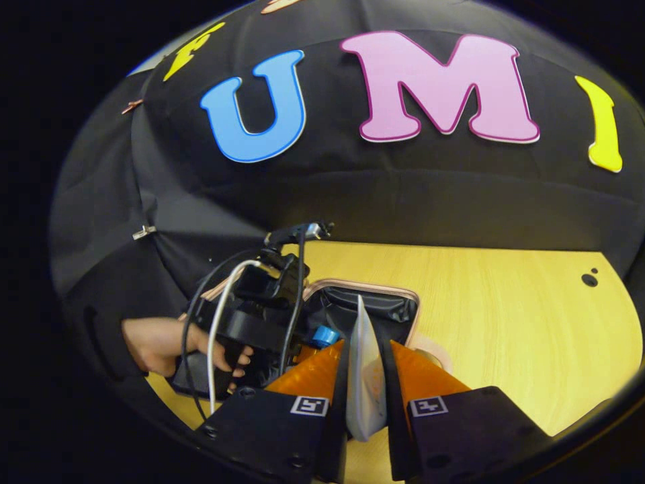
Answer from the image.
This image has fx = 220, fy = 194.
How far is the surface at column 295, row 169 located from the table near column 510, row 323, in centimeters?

60.7 cm.

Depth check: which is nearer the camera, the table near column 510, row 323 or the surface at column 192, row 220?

The table near column 510, row 323.

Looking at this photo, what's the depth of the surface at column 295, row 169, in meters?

0.501 m.

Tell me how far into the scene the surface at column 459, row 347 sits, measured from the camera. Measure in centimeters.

26.3 cm.

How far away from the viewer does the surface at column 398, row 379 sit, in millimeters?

79 mm.

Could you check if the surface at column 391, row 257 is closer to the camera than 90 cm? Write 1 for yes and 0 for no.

1

